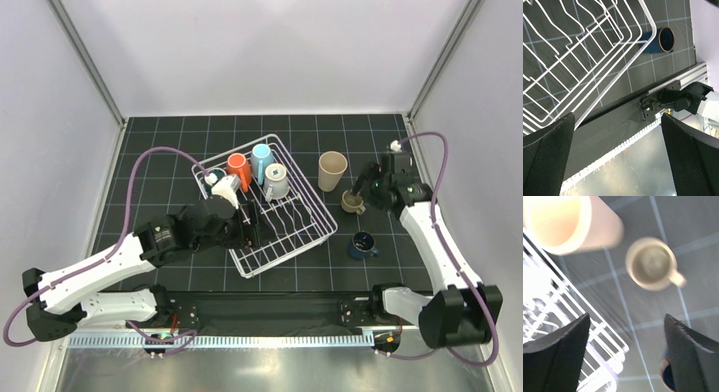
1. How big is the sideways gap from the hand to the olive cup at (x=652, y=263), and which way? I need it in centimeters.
right: 4.0
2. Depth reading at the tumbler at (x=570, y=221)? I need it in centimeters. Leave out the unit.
23.0
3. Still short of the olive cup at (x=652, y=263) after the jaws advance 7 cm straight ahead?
Yep
